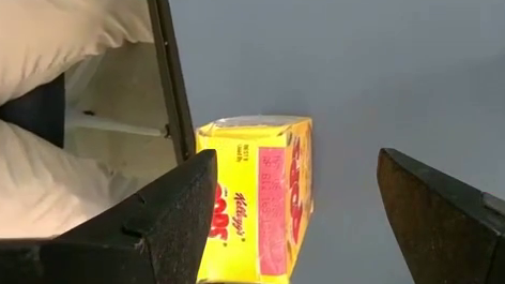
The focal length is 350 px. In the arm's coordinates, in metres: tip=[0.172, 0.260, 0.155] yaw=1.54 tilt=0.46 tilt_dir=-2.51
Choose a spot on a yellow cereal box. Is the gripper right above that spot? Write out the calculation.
Yellow cereal box: at (259, 143)
Spot straight below the gripper: (347, 131)
Error right in the picture ~ -0.026 m
Error up in the picture ~ 0.003 m
Picture right, in the arm's axes = (cos(yaw), sin(yaw)) = (cos(1.54), sin(1.54)) = (0.031, 1.000)
Picture up, in the arm's axes = (-sin(yaw), cos(yaw)) = (-1.000, 0.031)
Move = error right * picture right + error up * picture up = -0.026 * (0.031, 1.000) + 0.003 * (-1.000, 0.031) = (-0.004, -0.026) m
New position = tip + move = (0.172, 0.260) + (-0.004, -0.026) = (0.168, 0.234) m
Length of the move = sqrt((-0.004)**2 + (-0.026)**2) = 0.026 m
Lined up (within 0.02 m)? 0.026 >= 0.02, so no
